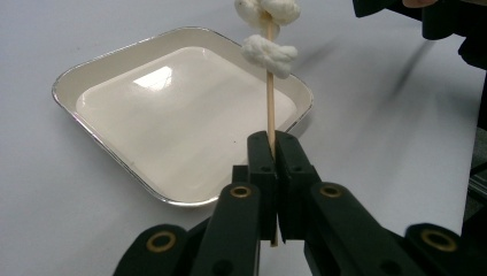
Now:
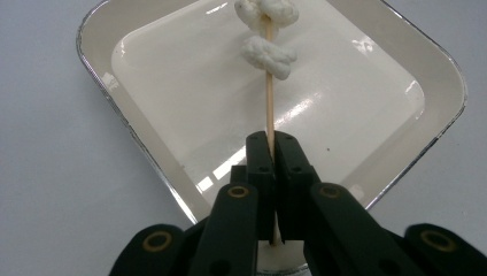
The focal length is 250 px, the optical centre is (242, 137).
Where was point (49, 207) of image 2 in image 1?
[30, 202]
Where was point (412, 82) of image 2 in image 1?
[287, 98]
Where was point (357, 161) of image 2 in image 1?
hidden
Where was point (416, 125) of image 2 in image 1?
[291, 121]
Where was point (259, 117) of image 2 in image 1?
[186, 128]
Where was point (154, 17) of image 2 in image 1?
[107, 78]
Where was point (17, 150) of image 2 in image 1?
[2, 168]
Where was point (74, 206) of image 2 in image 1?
[50, 198]
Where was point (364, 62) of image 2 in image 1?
[255, 91]
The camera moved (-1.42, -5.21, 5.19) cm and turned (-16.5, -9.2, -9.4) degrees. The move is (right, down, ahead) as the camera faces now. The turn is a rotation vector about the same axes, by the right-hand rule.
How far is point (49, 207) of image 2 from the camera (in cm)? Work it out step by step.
Match in image 1: (30, 202)
Lens distortion: small
Without the rotation = (30, 202) rotated by (16.5, 9.2, 9.4) degrees = (92, 98)
Parallax in y = 98 - 207 = -109 px
Pixels from centre = 98 - 137 = -39 px
Depth = (focal length × move down - pixels from centre × move ahead) / parallax = (250 × (-5.21) - (-39) × 5.19) / (-109) = (-1302.5 - (-202.41)) / (-109) = -1100.09 / (-109) = 10.1 cm
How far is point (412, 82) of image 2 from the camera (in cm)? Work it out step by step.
Match in image 1: (287, 98)
Lens distortion: small
Without the rotation = (287, 98) rotated by (16.5, 9.2, 9.4) degrees = (350, 28)
Parallax in x = 350 - 412 = -62 px
Pixels from centre = 350 - 242 = 108 px
Depth = (focal length × move right - pixels from centre × move ahead) / parallax = (250 × (-1.42) - 108 × 5.19) / (-62) = (-355 - 560.52) / (-62) = -915.52 / (-62) = 14.8 cm
